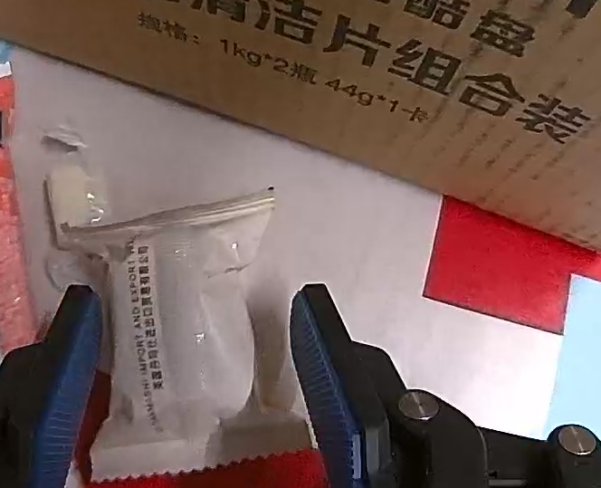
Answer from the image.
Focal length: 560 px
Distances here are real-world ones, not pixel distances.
Kindly provide the distance between point column 594, row 34 and point column 333, row 424. A rough figure will do. Spell it out. Eight centimetres.
please estimate depth for point column 197, row 183
A rough figure will do. Spell it out. Fifteen centimetres.
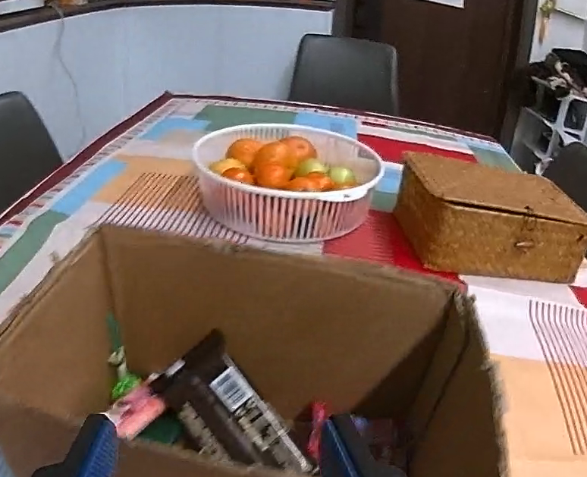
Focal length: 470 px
Kindly provide the distance between point column 109, row 361 and point column 269, row 3. A rough figure will do. Spell it out. One hundred eighty-two centimetres.
please estimate depth for point column 511, row 469
A rough figure will do. Spell it out. Thirty-two centimetres.
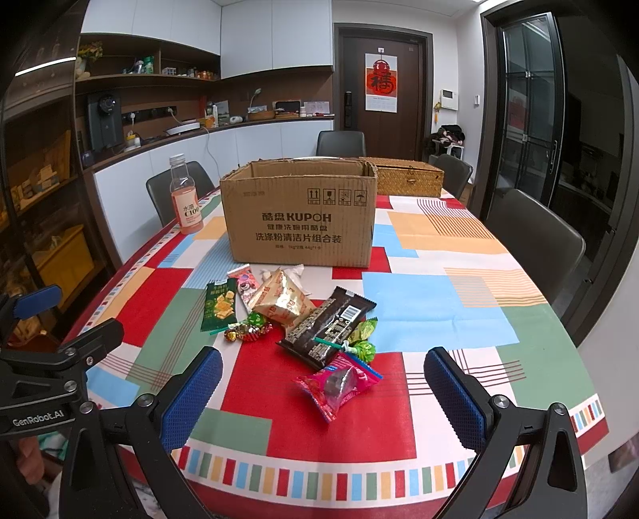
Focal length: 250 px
Kindly provide the distance between point column 133, row 273 and point column 326, row 363. A rough figure will do. Spell it out. Forty-three centimetres.
please estimate depth for point column 150, row 145
A rough figure will do. Spell it out. Ninety-three centimetres.
